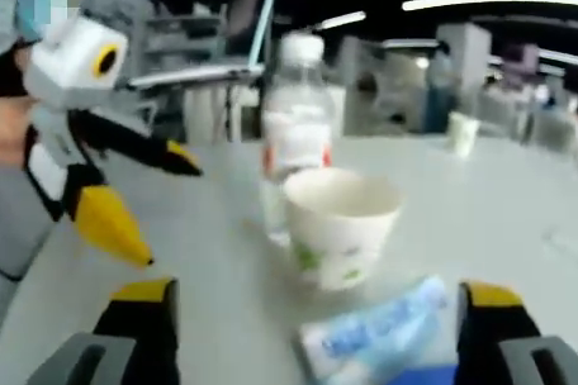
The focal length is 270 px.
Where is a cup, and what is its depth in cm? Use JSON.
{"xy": [356, 220], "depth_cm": 13.9}
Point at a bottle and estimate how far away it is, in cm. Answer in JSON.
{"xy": [297, 104], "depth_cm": 19.3}
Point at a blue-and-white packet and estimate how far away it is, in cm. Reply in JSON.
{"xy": [359, 350], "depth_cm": 12.7}
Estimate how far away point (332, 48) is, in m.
4.399
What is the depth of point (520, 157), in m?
0.589
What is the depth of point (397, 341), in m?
0.131
